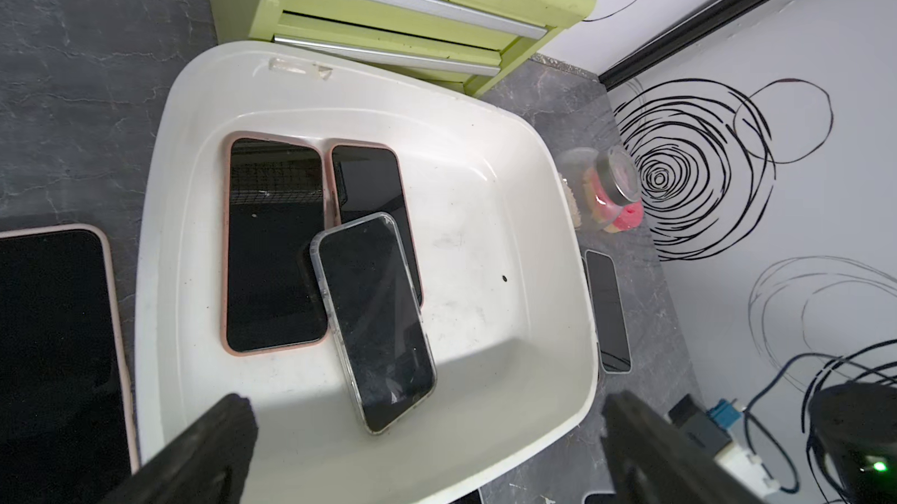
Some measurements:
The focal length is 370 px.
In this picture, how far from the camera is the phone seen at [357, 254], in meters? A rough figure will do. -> ~0.31 m
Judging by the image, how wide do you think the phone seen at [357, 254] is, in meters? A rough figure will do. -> ~0.08 m
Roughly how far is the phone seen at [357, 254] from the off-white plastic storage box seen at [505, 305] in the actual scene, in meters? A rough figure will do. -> ~0.19 m
